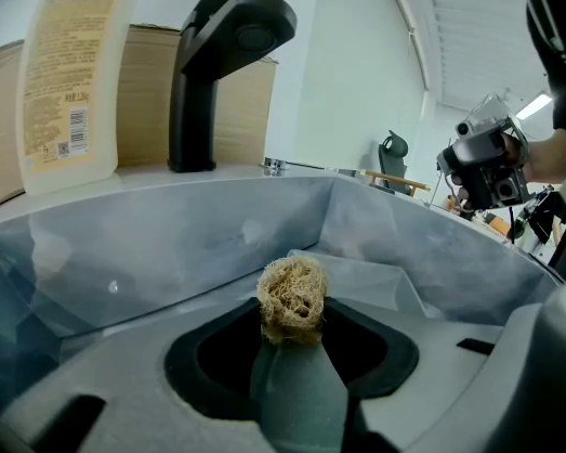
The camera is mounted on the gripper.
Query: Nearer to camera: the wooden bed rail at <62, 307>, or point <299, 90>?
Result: I can't tell, because I don't see any wooden bed rail.
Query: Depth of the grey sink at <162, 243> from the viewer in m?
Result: 0.13 metres
